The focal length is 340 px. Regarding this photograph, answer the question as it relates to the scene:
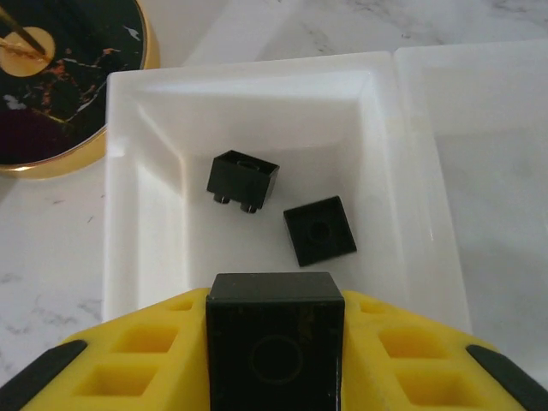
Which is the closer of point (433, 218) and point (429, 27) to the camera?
point (433, 218)

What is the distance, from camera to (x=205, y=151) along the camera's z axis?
0.208 metres

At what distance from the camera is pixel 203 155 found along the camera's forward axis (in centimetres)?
21.1

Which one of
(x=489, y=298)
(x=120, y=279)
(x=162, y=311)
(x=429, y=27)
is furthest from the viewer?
(x=429, y=27)

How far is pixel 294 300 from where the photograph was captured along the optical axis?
0.254ft

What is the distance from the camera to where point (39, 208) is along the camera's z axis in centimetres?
20.9

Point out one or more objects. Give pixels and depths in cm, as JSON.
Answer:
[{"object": "small black brick", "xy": [274, 335], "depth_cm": 7.8}, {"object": "translucent three-compartment plastic tray", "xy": [248, 72], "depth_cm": 14.1}]

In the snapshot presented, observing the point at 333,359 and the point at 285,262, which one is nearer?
the point at 333,359

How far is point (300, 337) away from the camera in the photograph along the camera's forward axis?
0.258 ft

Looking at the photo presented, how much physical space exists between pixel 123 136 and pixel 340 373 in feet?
0.387

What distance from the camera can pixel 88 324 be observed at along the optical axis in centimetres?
19.5

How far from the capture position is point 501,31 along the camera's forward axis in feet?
0.761

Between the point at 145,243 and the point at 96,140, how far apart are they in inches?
3.78

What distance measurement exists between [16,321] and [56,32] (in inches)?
7.08

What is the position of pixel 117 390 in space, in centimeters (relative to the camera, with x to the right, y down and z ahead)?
(-2.8, 3.4, 6.1)

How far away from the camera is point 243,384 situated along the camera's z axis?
0.262ft

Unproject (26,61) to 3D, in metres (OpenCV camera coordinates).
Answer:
(-0.154, -0.089, 0.207)
